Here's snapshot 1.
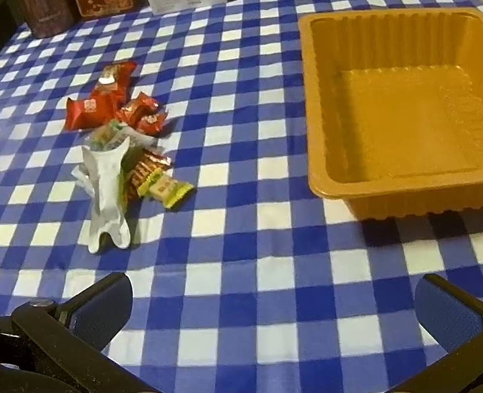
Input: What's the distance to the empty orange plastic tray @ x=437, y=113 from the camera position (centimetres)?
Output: around 40.0 cm
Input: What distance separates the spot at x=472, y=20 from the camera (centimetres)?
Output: around 41.1 cm
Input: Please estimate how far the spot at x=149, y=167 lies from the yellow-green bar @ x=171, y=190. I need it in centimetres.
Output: around 4.5 cm
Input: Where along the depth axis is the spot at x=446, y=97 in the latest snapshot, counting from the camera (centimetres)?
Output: around 41.5 cm
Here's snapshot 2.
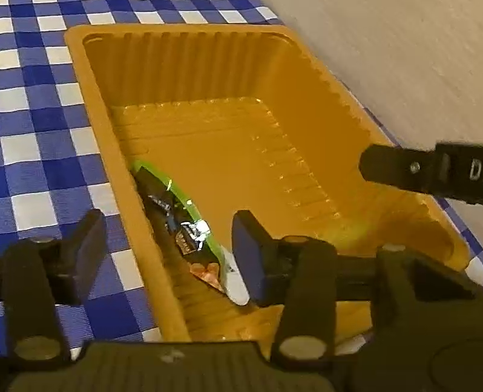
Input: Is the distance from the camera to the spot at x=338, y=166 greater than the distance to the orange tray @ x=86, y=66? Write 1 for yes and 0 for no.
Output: 1
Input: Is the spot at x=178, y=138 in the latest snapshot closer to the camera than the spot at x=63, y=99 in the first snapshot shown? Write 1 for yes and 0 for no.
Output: 1
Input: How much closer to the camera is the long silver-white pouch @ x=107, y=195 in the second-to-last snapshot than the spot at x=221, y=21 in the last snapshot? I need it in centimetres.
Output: 12.0 cm
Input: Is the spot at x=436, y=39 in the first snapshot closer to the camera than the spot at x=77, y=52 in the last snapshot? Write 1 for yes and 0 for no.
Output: 0
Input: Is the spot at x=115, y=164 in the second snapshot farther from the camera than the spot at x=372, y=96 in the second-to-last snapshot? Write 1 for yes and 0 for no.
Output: 0
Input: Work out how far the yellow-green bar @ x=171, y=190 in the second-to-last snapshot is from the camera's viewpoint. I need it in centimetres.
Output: around 38.4 cm
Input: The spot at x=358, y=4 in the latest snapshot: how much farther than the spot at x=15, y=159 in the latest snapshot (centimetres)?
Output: around 15.6 cm
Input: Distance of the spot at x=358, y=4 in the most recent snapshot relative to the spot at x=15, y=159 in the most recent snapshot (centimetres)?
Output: around 37.7 cm
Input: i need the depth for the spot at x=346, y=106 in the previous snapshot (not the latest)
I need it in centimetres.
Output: around 43.2 cm
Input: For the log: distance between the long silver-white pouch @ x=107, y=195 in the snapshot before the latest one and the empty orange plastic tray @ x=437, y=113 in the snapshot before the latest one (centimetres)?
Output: around 32.6 cm
